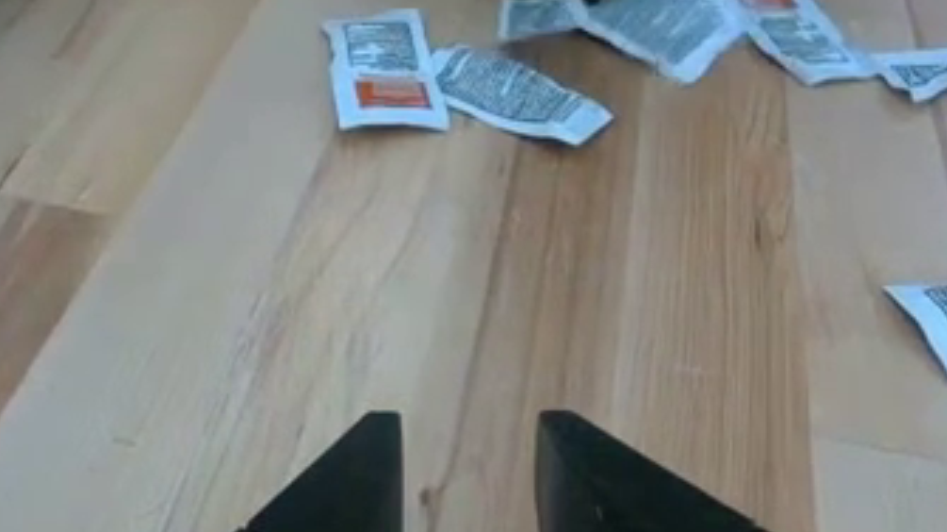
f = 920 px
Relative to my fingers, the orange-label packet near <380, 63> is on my left.
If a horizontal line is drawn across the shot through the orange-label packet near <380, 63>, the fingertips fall below it.
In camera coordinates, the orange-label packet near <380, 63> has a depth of 292 millimeters.
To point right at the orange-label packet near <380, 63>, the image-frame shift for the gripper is up.
